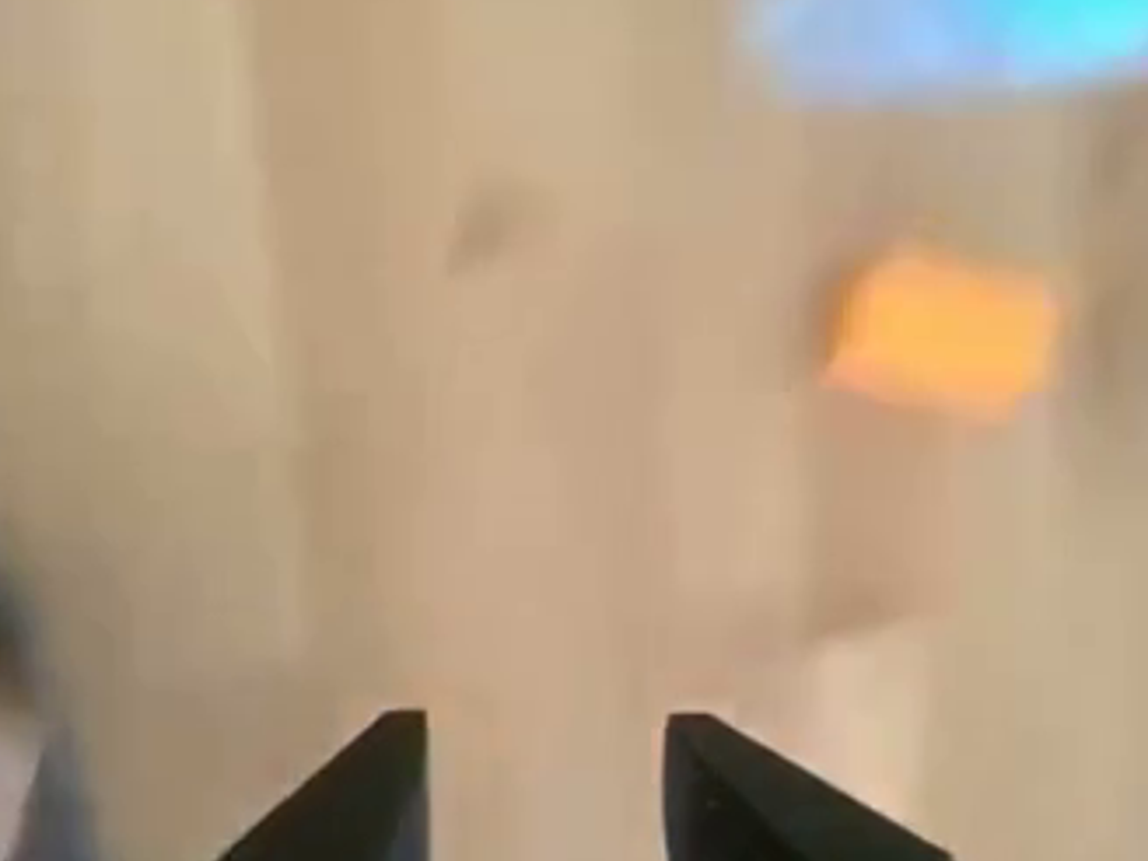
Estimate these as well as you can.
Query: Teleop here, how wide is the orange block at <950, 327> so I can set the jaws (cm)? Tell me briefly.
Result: Somewhere near 4.3 cm.
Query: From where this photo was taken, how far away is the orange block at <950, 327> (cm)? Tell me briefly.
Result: Estimated at 32.3 cm.
